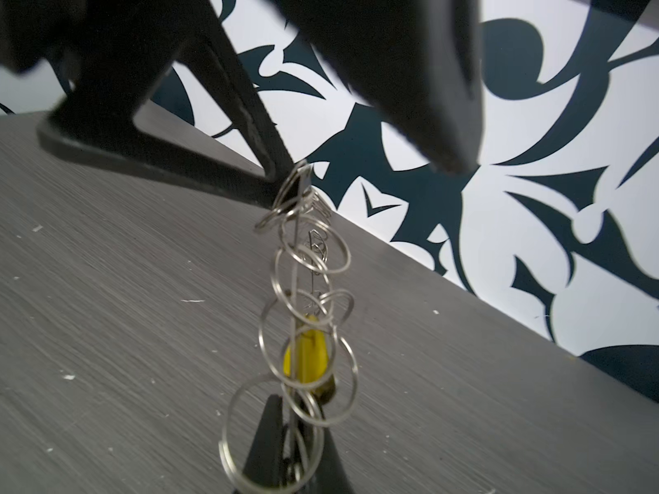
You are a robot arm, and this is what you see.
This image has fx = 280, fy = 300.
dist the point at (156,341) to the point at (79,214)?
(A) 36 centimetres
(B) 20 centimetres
B
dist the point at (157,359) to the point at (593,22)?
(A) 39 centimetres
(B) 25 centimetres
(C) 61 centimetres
C
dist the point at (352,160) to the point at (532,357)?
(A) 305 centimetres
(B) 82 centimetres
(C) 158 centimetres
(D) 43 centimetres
D
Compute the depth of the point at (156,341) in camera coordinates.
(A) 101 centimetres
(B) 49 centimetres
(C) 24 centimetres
C
